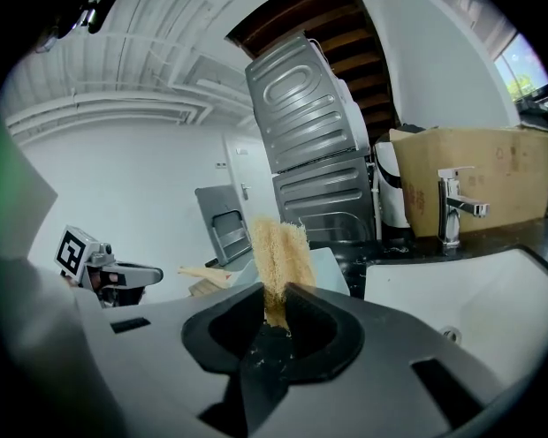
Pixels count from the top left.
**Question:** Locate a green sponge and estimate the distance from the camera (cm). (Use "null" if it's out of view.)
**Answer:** null

**Question:** depth of the sponge
In cm, please. Digits only. (Use "null" if it's out of view.)
**Answer:** 10.4

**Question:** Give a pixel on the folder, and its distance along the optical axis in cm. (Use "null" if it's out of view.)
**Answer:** null

